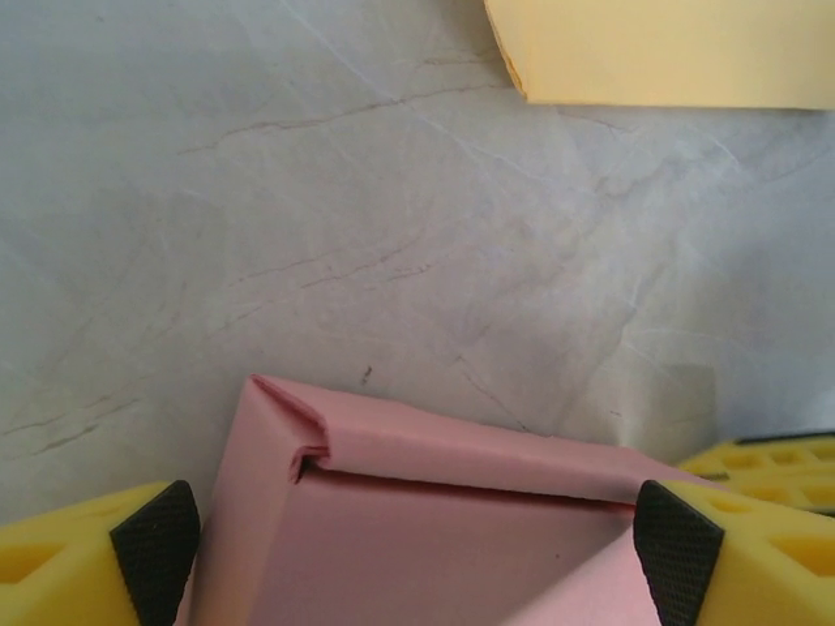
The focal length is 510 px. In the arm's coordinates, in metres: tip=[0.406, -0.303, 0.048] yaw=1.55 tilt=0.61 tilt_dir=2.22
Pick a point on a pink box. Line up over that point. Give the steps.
Pink box: pixel (431, 522)
Going straight down, the gripper lands at: (414, 508)
Gap right in the picture ≈ -0.002 m
Gap up in the picture ≈ 0.002 m
Picture right, in the arm's axes = (cos(yaw), sin(yaw)) = (cos(1.55), sin(1.55)) = (0.021, 1.000)
Picture up, in the arm's axes = (-sin(yaw), cos(yaw)) = (-1.000, 0.021)
Move = gap right × picture right + gap up × picture up = -0.002 × (0.021, 1.000) + 0.002 × (-1.000, 0.021) = (-0.002, -0.002) m
Goal = tip + move = (0.406, -0.303) + (-0.002, -0.002) = (0.404, -0.305) m
Length of the move = √((-0.002)² + (-0.002)²) = 0.003 m
Lined up before moving (within 0.02 m)? 0.003 < 0.02, so yes
